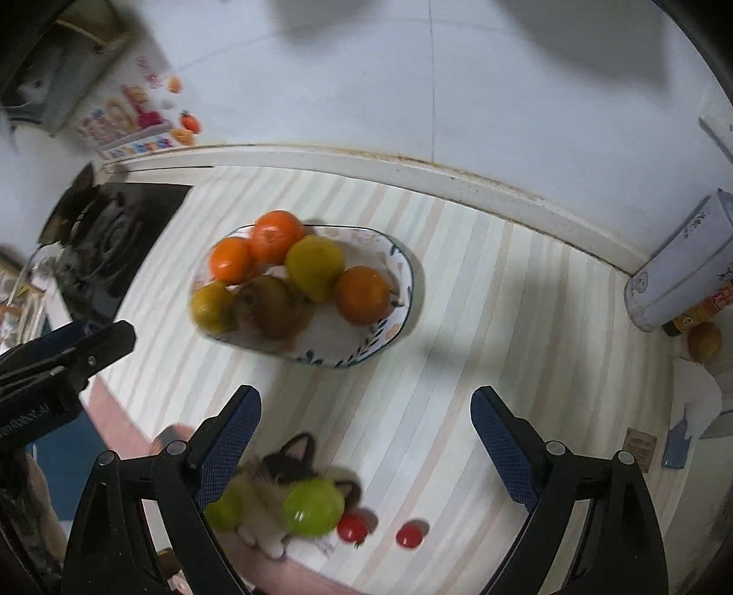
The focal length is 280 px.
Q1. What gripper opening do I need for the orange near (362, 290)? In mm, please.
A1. 49 millimeters.

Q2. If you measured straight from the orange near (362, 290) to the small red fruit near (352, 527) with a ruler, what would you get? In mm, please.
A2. 221 millimeters.

